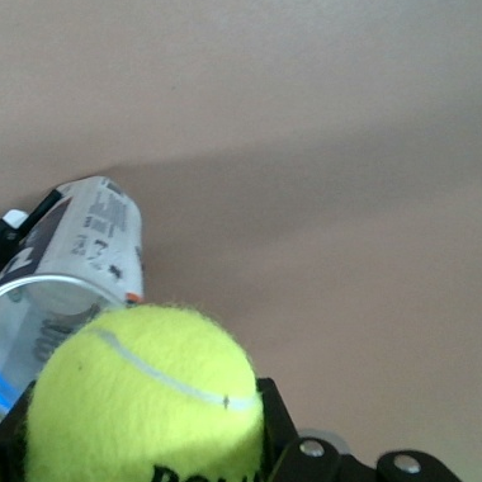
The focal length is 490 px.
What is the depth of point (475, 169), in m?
0.402
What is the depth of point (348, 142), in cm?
38.9
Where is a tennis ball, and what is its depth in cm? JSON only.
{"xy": [146, 416], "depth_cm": 10.7}
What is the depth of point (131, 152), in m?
0.379
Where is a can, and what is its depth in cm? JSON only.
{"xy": [75, 267], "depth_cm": 19.5}
